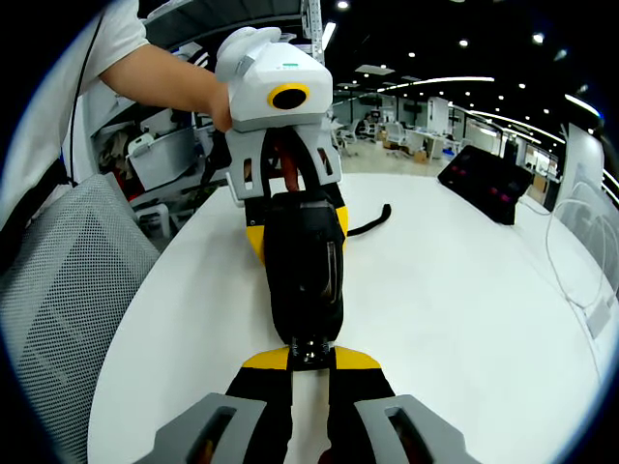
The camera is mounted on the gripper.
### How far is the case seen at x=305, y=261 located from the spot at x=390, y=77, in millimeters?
about 6170 millimeters

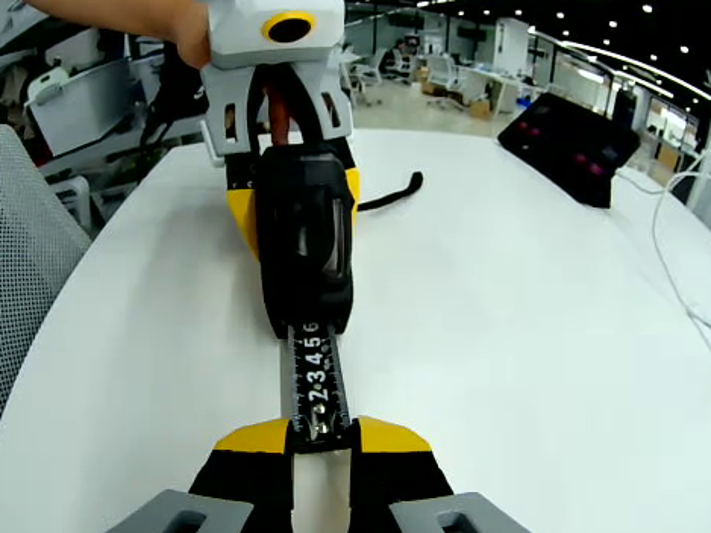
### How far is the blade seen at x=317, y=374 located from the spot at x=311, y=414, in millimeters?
about 21 millimeters

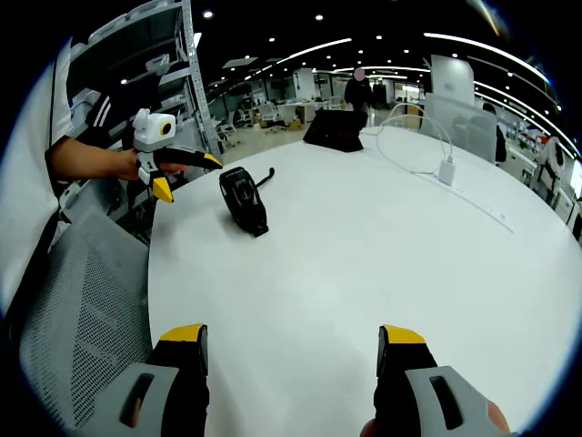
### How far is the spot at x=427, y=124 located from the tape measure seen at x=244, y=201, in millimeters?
about 1144 millimeters

